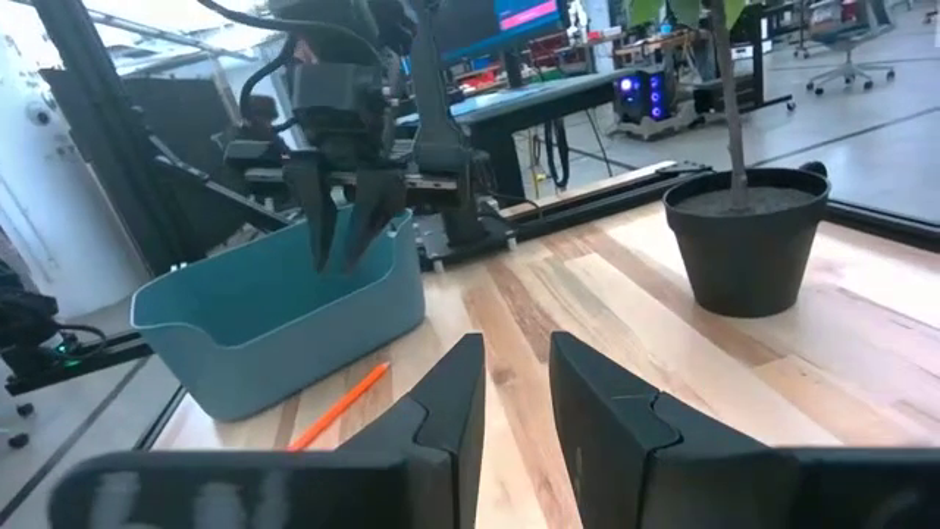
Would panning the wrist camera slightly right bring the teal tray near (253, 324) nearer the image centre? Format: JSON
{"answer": "no"}
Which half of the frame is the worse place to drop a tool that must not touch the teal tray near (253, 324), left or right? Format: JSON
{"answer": "left"}
